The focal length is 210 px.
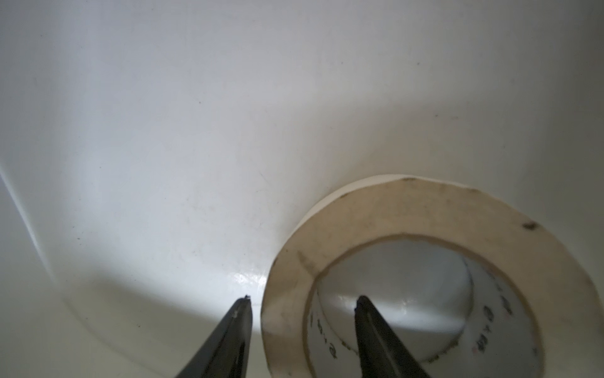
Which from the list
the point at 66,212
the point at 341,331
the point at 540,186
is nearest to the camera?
the point at 540,186

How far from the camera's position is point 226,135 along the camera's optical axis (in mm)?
121

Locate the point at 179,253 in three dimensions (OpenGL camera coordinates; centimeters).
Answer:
(-7.7, -3.9, -13.6)

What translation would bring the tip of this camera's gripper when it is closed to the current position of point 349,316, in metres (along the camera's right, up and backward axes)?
(0.027, -0.016, -0.024)

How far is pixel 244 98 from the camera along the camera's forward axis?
0.116 m

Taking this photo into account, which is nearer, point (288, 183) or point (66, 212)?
point (288, 183)

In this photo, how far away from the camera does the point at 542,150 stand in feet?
0.308

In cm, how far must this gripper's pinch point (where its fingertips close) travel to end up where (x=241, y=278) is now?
5.0

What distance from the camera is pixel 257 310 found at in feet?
0.426

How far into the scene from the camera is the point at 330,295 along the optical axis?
0.120 meters

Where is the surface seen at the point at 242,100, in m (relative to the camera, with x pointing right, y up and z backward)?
(-0.032, 0.045, -0.117)

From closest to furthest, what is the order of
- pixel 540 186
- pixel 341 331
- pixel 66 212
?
pixel 540 186 → pixel 341 331 → pixel 66 212

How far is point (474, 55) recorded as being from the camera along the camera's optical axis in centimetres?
9.5

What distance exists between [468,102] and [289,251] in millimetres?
102

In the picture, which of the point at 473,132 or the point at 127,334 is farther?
the point at 127,334

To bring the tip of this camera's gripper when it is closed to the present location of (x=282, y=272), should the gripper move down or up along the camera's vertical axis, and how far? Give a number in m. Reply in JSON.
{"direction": "up", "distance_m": 0.019}

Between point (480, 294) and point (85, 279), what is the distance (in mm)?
245

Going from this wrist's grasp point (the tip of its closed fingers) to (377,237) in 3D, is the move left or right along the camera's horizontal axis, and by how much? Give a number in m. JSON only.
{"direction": "right", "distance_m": 0.028}

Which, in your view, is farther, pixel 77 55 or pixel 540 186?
pixel 77 55

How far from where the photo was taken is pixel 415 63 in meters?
0.100

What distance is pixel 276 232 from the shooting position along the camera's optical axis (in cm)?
12.2

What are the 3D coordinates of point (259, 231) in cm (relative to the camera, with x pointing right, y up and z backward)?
(-2.4, -2.4, -12.4)

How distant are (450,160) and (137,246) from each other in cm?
19.1

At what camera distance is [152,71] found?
0.126 metres

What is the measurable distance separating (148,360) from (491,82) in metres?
0.249

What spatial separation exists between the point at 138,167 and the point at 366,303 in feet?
0.488
